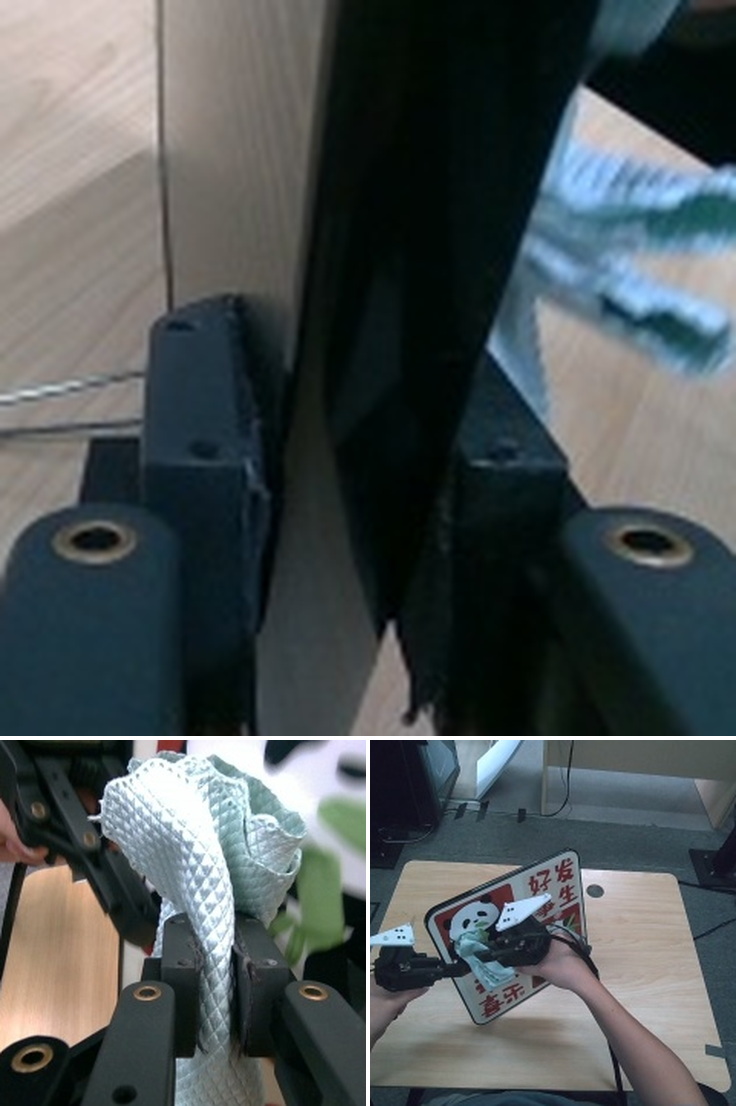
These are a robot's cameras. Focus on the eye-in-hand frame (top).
closer: the spot at (x=44, y=71) or the spot at (x=397, y=188)	the spot at (x=397, y=188)
depth to the spot at (x=346, y=630)	9 centimeters
depth to the spot at (x=109, y=421)	30 centimeters
the spot at (x=49, y=44) z distance from camera	42 centimeters
